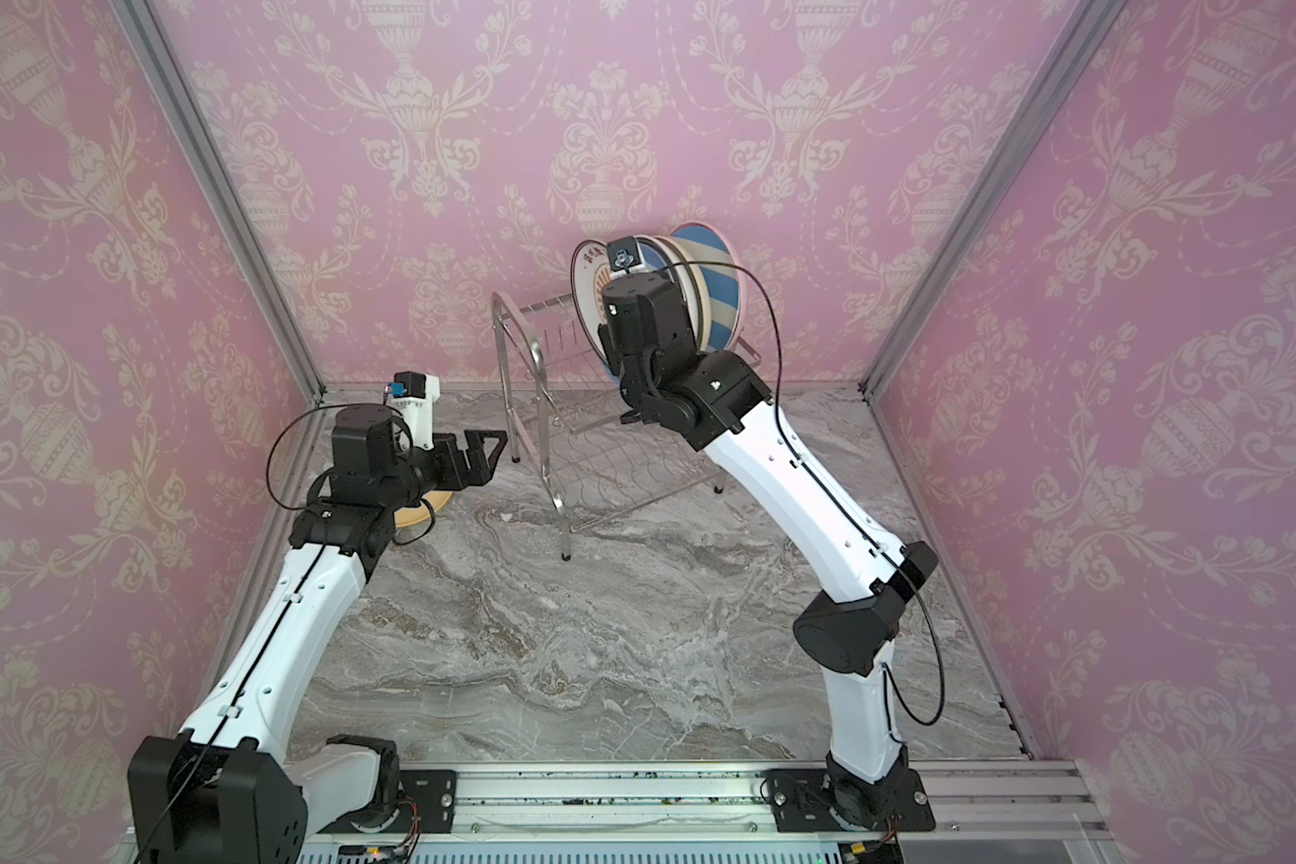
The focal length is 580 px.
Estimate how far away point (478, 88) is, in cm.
82.5
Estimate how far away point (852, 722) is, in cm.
60.5
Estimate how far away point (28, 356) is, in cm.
61.3
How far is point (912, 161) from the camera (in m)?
0.90
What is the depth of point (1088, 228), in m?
0.77
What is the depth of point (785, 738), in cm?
80.6
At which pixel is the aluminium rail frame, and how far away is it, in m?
(662, 829), 0.742 m
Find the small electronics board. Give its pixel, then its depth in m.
(364, 860), 0.746 m
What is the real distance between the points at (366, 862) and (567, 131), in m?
1.04
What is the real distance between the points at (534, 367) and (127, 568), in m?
0.59
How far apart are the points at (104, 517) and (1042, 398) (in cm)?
127.2
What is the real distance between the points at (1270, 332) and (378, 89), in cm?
107.0
